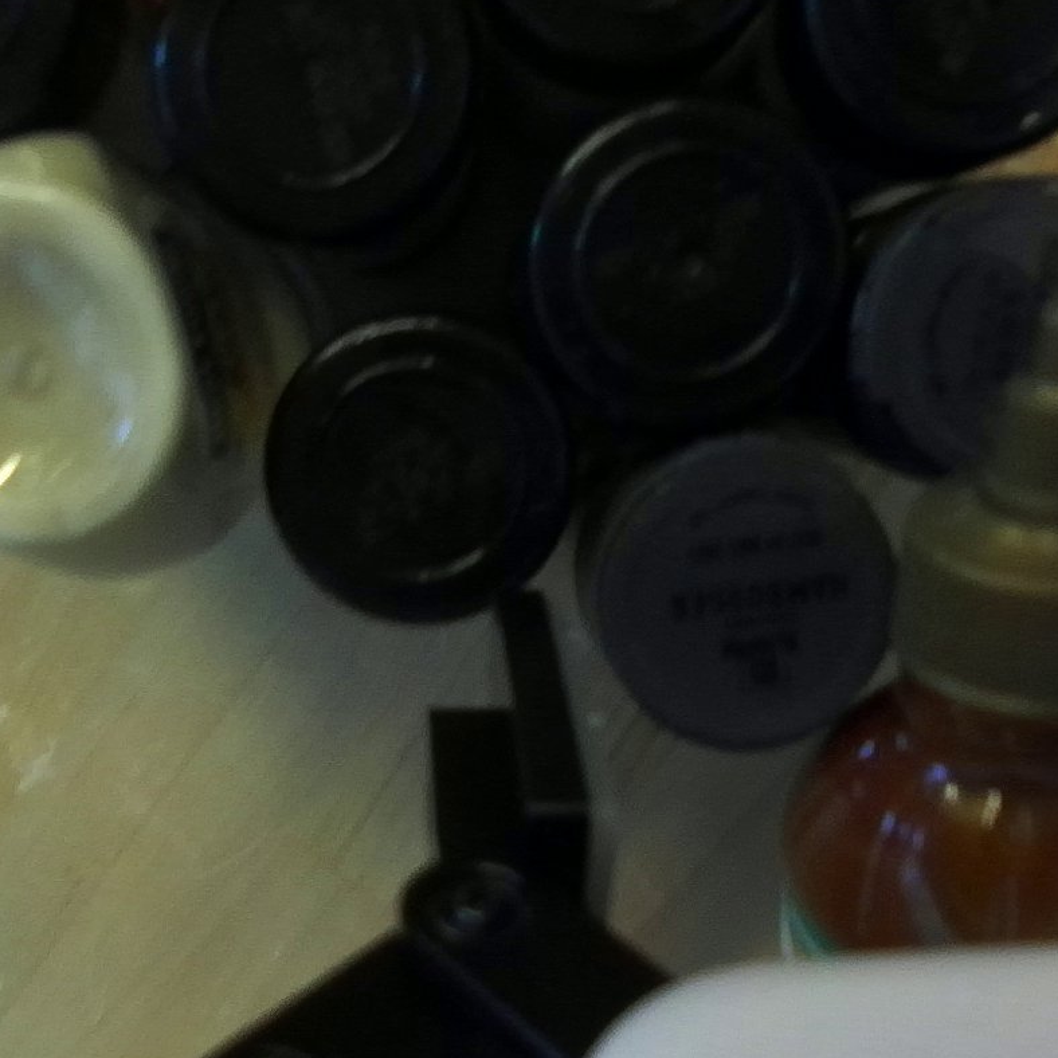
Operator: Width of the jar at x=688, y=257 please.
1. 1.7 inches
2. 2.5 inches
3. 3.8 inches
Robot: 1. 1.7 inches
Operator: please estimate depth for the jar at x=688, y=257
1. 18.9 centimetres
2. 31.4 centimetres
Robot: 1. 18.9 centimetres
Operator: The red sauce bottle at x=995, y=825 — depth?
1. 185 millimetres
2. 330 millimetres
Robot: 1. 185 millimetres
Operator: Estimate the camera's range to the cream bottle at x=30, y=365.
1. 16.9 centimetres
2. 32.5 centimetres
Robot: 1. 16.9 centimetres
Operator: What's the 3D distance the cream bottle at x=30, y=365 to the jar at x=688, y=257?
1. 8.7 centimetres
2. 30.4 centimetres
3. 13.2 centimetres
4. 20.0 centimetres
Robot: 1. 8.7 centimetres
